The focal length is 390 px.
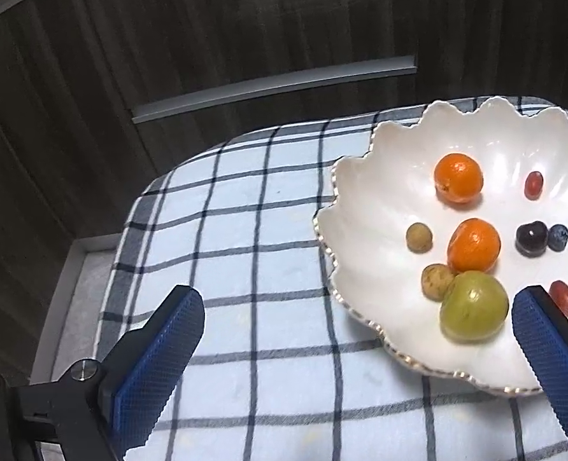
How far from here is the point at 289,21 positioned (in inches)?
24.18

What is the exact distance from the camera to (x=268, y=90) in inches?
28.16

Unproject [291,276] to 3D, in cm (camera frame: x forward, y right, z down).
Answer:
(33.7, 0.6, 4.0)

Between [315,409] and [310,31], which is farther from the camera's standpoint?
[310,31]

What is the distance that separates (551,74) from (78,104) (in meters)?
1.035

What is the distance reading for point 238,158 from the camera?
1.515ft

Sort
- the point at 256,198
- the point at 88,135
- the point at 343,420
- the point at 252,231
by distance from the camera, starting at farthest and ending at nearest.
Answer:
the point at 88,135, the point at 256,198, the point at 252,231, the point at 343,420

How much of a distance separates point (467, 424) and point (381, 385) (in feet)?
0.221

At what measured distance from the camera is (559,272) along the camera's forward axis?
26.0 centimetres

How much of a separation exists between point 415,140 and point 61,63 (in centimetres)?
71.2

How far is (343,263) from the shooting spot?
0.898 ft

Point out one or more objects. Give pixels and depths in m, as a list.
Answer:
- green fruit (474, 307): 0.226 m
- checked cloth (260, 231): 0.378 m

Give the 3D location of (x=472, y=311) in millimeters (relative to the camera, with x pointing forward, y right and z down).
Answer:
(226, 118, 55)

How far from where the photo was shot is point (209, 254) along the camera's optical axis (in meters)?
0.371

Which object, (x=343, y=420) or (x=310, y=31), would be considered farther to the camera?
(x=310, y=31)

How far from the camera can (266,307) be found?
321mm

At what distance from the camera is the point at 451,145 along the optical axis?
34.9cm

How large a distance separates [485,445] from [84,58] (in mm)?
842
